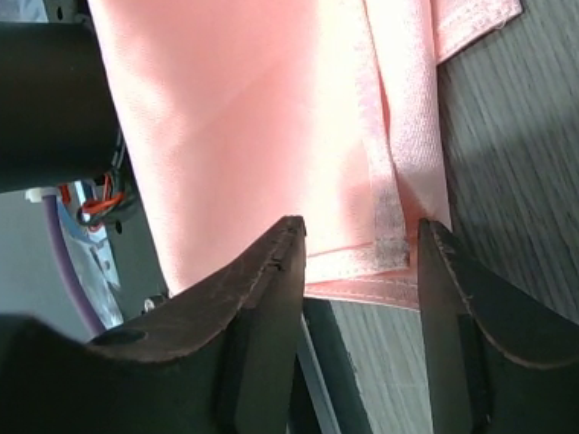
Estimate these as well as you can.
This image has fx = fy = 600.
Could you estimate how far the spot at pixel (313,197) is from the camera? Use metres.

0.17 metres

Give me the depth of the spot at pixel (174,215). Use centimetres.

17 centimetres

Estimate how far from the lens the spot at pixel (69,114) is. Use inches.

9 inches

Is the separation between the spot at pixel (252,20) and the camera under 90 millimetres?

No

